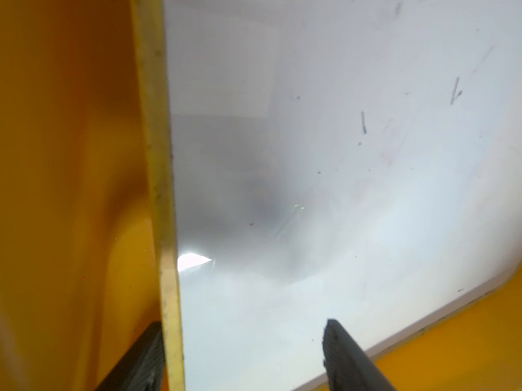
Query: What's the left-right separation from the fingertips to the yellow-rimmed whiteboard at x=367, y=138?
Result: 4.3 cm right
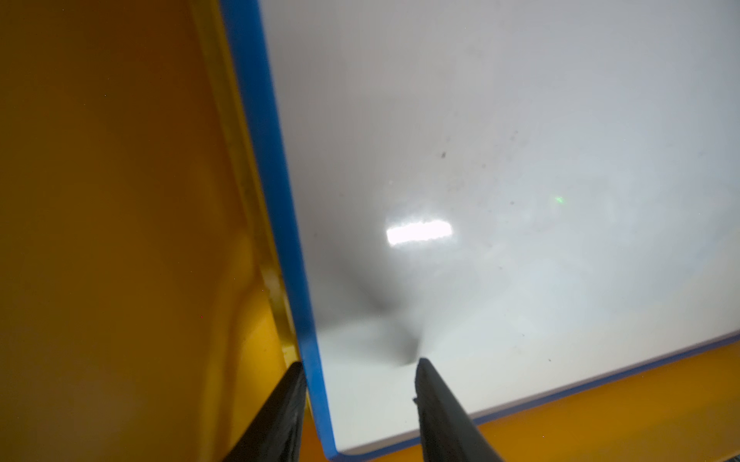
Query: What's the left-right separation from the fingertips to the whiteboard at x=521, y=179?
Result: 4.1 cm right
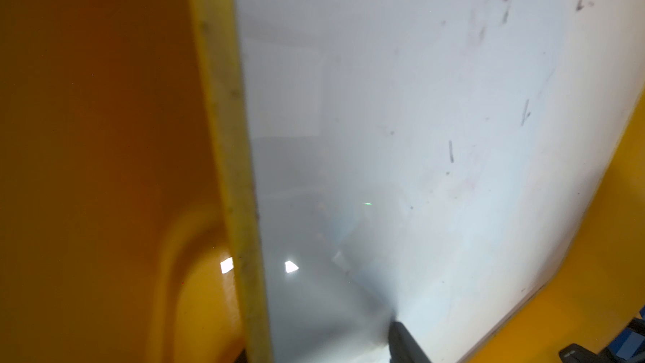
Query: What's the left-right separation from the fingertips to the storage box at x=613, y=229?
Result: 24.2 cm right
